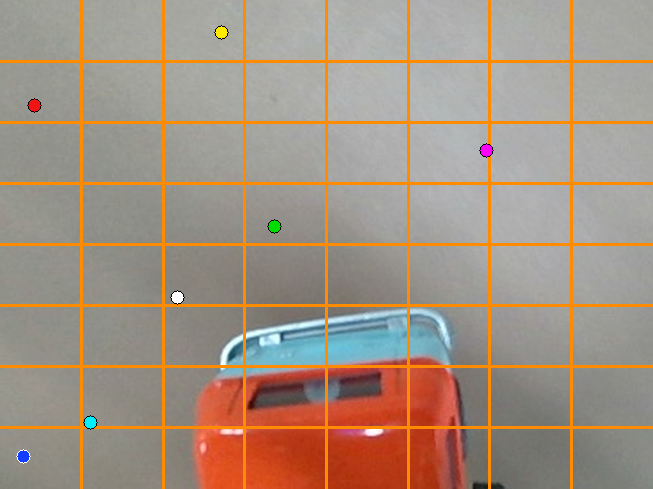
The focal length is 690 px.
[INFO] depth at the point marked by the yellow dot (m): 0.276
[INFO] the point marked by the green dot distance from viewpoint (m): 0.280
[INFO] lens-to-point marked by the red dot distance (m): 0.286
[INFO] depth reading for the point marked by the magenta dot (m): 0.269
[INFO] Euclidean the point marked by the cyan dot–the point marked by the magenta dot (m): 0.198
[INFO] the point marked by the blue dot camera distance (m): 0.299
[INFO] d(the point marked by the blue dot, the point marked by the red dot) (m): 0.145
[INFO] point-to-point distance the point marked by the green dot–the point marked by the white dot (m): 0.049
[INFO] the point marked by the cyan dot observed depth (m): 0.295
